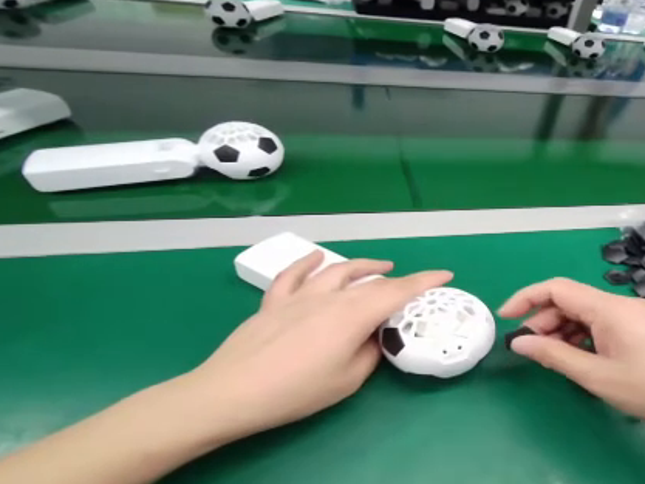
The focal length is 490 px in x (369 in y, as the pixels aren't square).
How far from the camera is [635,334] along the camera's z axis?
0.622 feet

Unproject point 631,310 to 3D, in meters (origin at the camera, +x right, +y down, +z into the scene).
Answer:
(0.137, 0.044, 0.197)

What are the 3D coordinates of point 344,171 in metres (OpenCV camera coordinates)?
(0.023, -0.107, 0.581)

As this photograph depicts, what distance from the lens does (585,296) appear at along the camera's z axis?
21.6cm

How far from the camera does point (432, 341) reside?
0.255 metres

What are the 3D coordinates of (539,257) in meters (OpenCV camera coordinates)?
(0.168, 0.020, 0.365)

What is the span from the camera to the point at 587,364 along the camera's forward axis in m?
0.207

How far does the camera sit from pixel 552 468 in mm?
243

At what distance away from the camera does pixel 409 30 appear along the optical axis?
101.4 cm

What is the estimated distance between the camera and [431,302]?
0.873 feet

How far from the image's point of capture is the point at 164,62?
1058 mm

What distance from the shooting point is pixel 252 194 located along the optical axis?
1.626 feet
